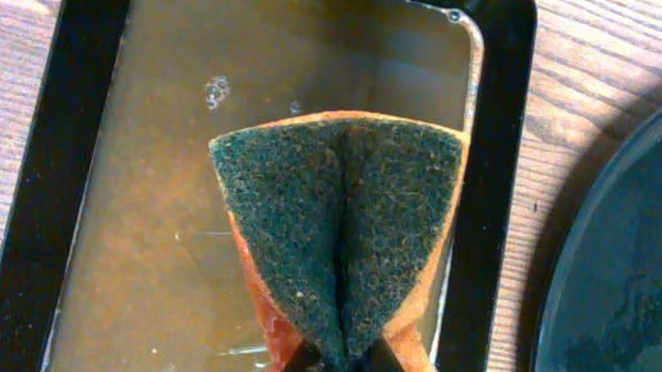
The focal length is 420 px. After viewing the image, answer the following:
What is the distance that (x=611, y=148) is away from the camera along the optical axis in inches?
9.02

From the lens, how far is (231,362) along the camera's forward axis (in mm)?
186

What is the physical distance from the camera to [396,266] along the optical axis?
0.268ft

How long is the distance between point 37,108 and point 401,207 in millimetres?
136

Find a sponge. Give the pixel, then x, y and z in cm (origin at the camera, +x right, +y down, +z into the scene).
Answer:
(339, 229), at (0.2, 0.9, 8.9)

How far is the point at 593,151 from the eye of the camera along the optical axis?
227 mm

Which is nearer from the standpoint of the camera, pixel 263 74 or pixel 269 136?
pixel 269 136

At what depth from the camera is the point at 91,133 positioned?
0.180m

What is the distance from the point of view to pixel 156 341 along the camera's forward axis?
182mm

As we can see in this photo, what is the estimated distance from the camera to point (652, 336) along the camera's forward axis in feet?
0.712

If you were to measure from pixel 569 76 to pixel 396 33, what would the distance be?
0.103m

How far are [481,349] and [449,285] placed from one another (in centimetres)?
3.6

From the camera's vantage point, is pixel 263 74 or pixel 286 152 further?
pixel 263 74

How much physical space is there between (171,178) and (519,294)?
0.599 feet

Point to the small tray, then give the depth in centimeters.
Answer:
(19,229), 14.6 centimeters

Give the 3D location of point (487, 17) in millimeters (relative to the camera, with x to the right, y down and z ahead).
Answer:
(77, -82, 204)

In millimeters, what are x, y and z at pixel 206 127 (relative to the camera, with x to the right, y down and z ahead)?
(-57, -27, 194)

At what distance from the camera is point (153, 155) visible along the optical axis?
0.619 ft

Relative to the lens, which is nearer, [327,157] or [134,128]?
[327,157]
